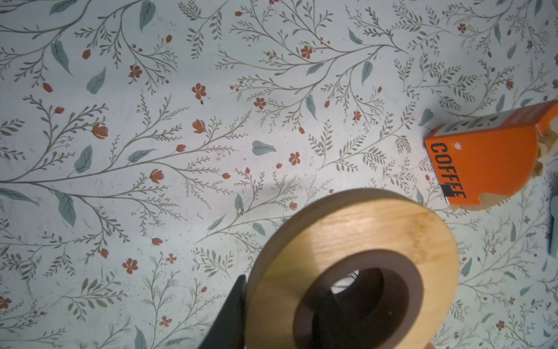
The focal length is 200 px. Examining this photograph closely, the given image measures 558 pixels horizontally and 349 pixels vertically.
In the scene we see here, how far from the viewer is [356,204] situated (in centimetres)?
7.1

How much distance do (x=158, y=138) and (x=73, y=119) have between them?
0.286ft

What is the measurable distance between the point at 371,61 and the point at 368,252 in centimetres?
28.7

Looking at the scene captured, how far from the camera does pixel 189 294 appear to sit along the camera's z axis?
0.250m

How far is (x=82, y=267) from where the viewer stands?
226mm

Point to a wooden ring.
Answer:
(347, 241)

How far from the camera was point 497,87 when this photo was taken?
0.325 m

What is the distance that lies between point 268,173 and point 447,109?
11.77 inches

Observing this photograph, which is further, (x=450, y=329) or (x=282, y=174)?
(x=450, y=329)

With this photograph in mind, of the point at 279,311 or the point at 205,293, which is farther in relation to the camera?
the point at 205,293

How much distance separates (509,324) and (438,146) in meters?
0.360

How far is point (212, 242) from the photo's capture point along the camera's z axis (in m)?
0.252

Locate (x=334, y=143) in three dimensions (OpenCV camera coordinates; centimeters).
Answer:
(7.8, -4.0, 27.6)

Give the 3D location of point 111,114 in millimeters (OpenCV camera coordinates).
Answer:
(-191, -64, 222)

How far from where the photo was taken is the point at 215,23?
238 millimetres

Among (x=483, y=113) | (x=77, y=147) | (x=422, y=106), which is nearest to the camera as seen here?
(x=77, y=147)

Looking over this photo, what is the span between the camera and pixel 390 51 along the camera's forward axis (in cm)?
28.5

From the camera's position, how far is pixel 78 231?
22.3 centimetres
